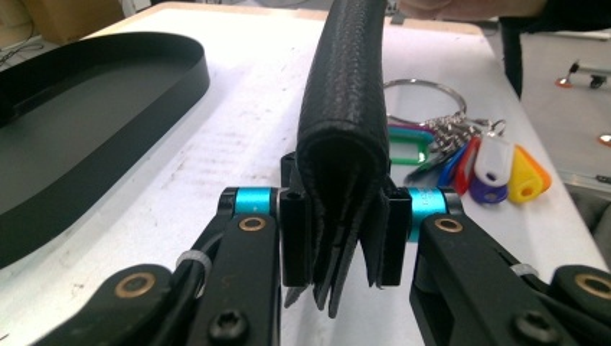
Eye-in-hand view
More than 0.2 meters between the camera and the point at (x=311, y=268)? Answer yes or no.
no

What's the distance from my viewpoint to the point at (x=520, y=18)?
0.319 meters

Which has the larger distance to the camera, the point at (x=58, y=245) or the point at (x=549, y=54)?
the point at (x=549, y=54)

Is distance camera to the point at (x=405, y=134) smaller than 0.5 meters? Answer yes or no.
yes

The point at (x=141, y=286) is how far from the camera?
0.058 meters

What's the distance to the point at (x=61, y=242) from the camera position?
0.175 meters

